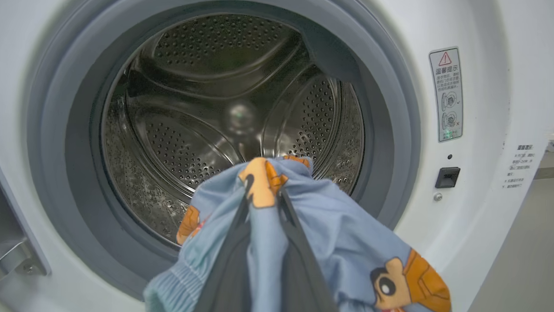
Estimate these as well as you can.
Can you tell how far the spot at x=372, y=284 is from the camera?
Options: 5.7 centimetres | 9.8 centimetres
9.8 centimetres
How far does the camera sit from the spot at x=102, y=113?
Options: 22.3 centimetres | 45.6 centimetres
22.3 centimetres
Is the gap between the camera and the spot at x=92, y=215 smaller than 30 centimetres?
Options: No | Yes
Yes
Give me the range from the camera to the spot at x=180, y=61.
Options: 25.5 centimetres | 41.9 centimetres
41.9 centimetres
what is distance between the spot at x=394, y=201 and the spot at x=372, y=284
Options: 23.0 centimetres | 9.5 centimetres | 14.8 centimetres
14.8 centimetres
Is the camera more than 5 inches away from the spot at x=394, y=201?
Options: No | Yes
Yes
